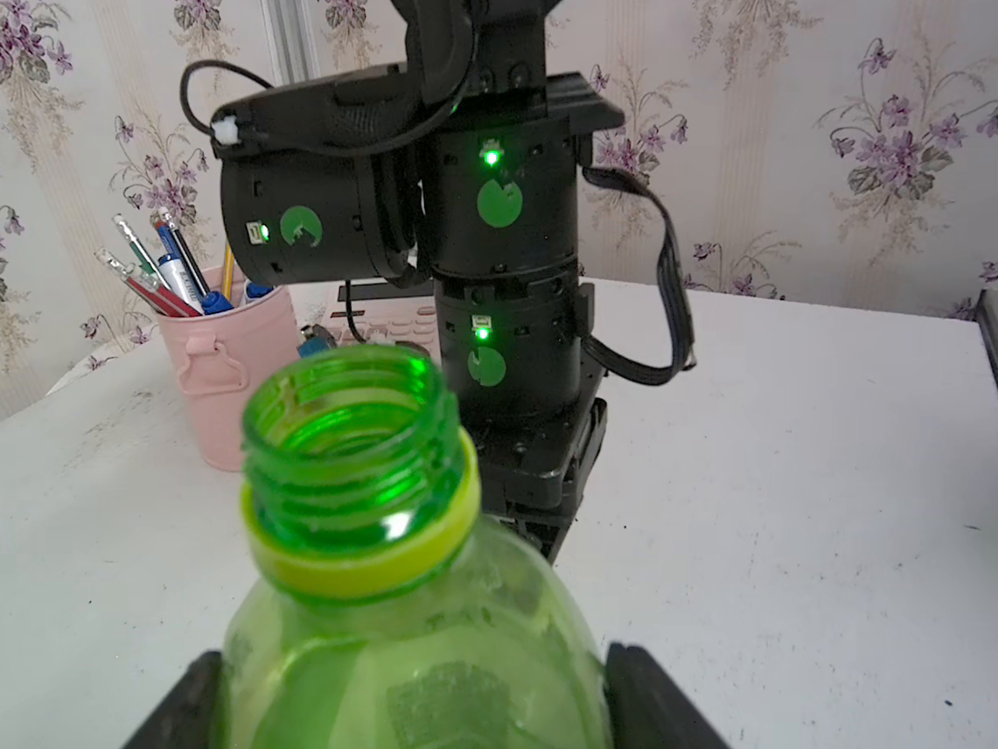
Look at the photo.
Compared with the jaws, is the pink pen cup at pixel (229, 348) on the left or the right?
left
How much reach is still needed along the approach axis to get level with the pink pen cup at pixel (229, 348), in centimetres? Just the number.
27.3
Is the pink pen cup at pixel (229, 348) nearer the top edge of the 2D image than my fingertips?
yes
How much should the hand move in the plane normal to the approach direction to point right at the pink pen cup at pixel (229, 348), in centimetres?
12.6 to the left, 8.5 down
